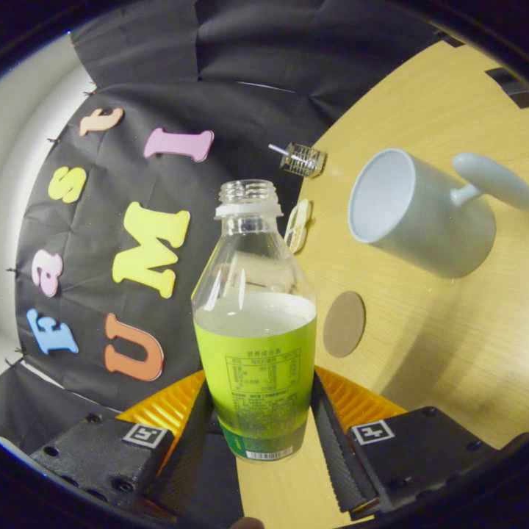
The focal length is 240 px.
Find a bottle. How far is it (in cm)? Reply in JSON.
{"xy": [254, 294], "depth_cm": 9.9}
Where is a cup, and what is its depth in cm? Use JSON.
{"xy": [408, 219], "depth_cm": 10.0}
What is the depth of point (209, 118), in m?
0.741
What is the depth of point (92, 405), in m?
0.693
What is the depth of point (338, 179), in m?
0.454
